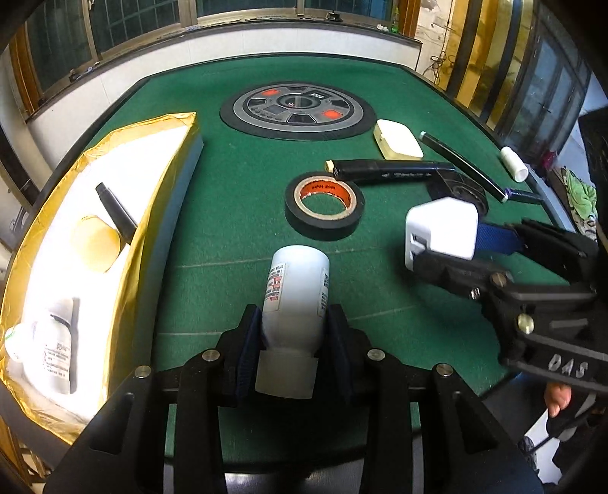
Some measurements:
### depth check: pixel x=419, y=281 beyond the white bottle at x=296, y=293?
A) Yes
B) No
A

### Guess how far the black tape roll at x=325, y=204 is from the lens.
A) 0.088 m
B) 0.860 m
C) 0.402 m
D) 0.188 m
D

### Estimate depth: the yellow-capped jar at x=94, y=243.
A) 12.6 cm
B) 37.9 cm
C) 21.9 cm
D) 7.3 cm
A

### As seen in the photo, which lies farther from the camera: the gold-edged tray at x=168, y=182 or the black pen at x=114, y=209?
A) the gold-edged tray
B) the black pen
B

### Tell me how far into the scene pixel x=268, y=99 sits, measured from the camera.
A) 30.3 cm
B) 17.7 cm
A

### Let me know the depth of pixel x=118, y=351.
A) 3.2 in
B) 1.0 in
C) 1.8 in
A

